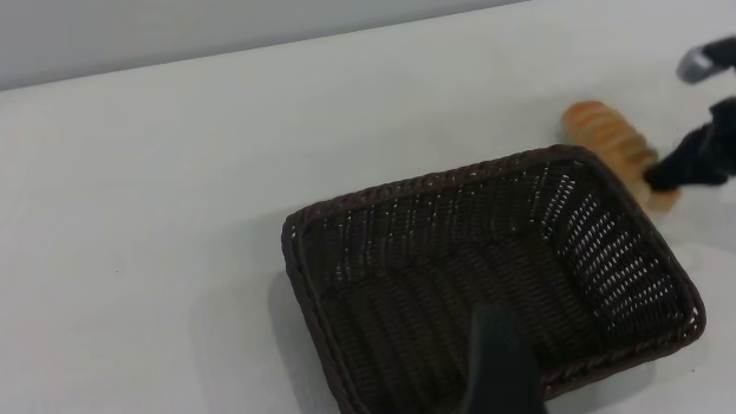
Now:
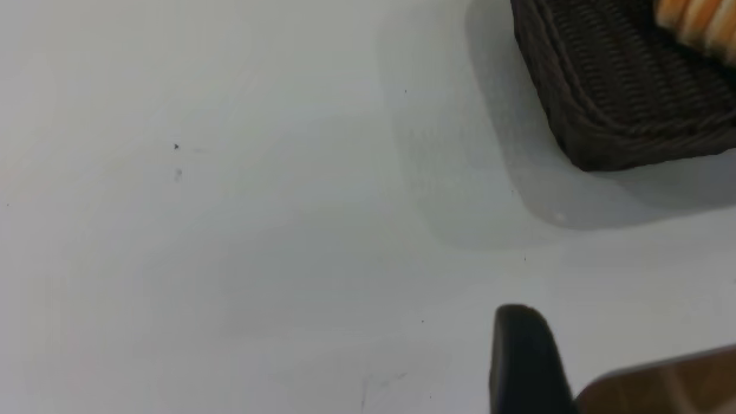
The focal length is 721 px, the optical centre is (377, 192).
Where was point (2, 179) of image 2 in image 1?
out of view
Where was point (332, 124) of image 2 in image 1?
out of view
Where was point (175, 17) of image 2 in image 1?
out of view
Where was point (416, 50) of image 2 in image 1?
[225, 330]
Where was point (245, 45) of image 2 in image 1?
[64, 339]
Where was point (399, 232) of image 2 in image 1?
out of view
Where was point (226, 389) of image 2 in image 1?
out of view
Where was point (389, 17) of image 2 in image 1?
[200, 299]
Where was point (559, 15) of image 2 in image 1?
[344, 293]
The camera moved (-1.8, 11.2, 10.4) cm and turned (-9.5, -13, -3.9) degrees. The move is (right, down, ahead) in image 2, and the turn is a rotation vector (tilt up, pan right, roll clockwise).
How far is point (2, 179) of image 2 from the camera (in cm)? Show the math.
Match in image 1: out of view, so can't triangulate
Estimated depth: about 49.0 cm
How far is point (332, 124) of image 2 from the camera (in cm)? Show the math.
Match in image 1: out of view, so can't triangulate
Estimated depth: about 49.8 cm
